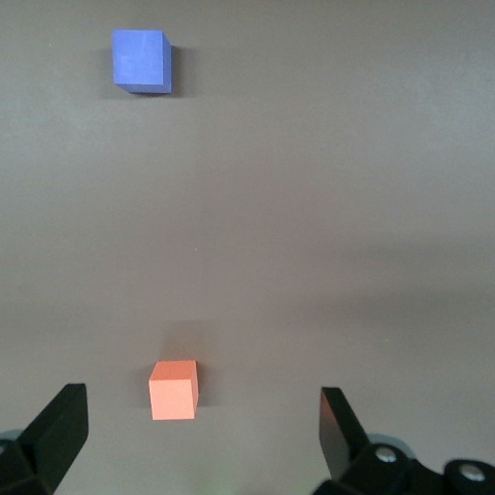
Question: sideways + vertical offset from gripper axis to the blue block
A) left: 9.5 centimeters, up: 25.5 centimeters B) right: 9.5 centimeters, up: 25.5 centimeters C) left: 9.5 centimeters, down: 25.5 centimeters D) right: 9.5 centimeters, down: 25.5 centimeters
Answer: A

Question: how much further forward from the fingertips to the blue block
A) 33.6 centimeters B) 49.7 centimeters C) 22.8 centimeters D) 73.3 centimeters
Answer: A

